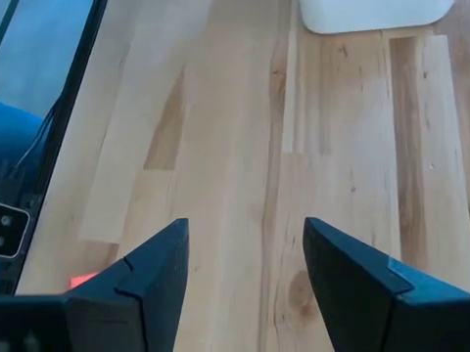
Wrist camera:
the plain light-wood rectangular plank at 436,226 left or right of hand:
right
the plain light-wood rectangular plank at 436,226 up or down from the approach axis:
down
